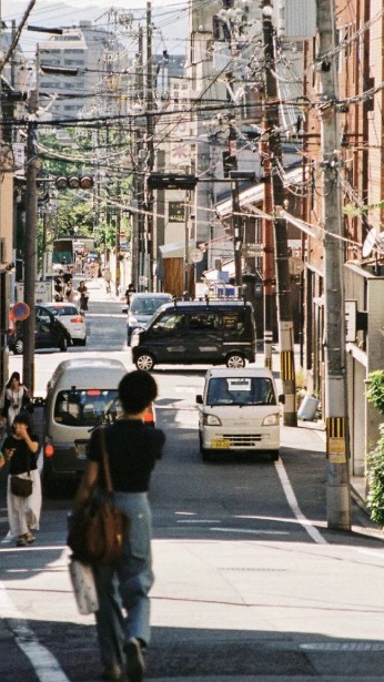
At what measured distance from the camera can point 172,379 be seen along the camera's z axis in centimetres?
5024

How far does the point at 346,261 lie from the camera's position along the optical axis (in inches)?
1726

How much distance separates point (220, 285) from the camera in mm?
65784

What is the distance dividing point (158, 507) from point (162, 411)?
48.9 ft

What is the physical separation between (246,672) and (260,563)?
7.31 m

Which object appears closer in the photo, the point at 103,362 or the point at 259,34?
the point at 103,362

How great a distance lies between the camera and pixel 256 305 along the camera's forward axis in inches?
2670

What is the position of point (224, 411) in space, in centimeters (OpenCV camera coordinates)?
(72, 157, 3380)

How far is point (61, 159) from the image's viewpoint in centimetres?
3621

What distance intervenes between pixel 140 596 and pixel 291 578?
6.84 meters

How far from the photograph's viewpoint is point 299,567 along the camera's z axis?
1659 centimetres

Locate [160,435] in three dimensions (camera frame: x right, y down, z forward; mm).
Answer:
(-177, 525, 8501)

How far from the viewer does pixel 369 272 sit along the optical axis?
37987mm

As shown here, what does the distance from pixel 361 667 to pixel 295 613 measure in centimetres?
271

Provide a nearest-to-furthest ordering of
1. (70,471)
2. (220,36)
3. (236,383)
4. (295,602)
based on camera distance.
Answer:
(295,602), (70,471), (236,383), (220,36)

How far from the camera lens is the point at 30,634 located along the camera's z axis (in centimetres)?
1088

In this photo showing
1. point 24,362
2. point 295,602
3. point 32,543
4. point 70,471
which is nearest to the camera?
point 295,602

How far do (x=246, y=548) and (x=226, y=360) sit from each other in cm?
3303

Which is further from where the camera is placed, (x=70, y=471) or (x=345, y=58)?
(x=345, y=58)

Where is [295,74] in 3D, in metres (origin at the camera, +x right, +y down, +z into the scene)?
(4.00, -10.26, 58.20)

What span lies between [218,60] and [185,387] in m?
14.6

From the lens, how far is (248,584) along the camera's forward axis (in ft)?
46.4

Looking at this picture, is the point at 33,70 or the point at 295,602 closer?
the point at 295,602
